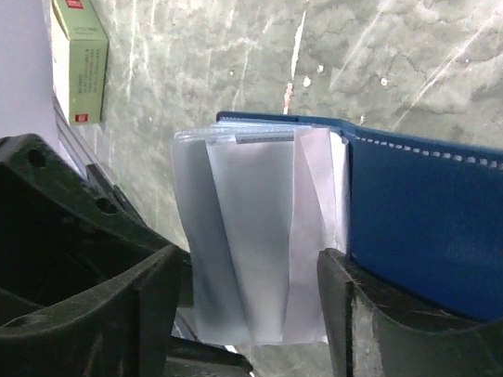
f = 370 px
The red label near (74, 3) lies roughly 304 mm from the fingertips.
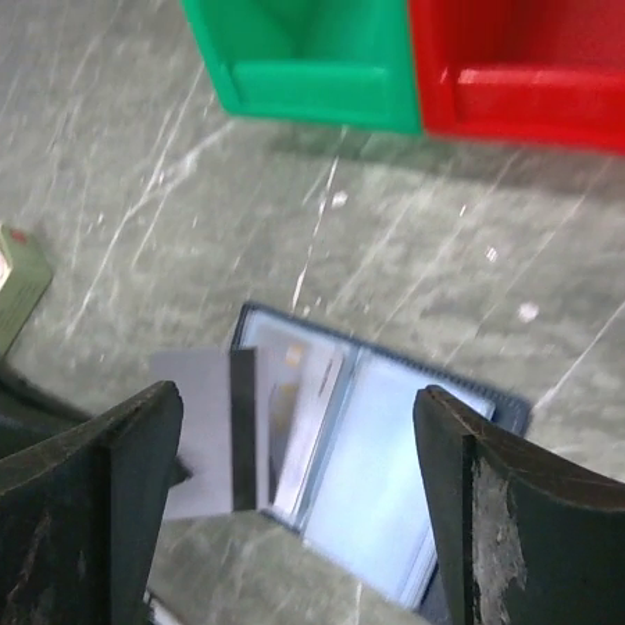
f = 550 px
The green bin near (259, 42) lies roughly 215 mm from the fingertips.
